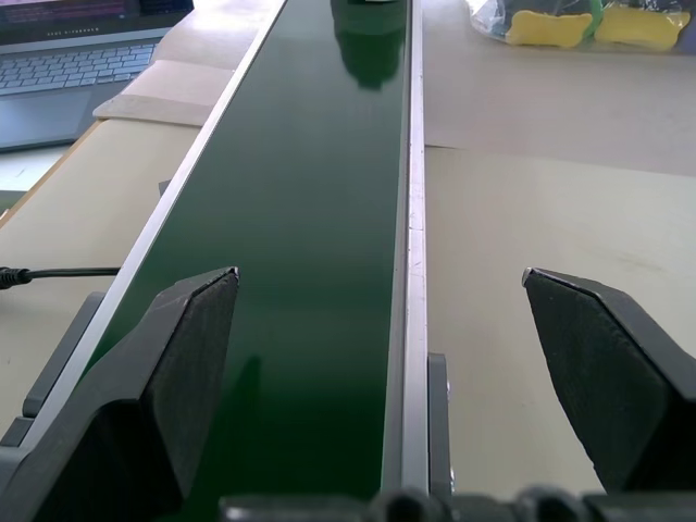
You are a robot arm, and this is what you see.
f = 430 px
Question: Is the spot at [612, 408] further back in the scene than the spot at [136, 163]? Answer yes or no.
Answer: no

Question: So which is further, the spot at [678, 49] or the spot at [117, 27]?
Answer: the spot at [117, 27]

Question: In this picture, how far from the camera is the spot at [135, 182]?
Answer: 270 millimeters

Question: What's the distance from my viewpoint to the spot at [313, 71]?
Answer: 211 millimeters

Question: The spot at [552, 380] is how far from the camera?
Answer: 92 millimeters

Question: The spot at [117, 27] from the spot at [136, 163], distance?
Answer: 424 millimeters

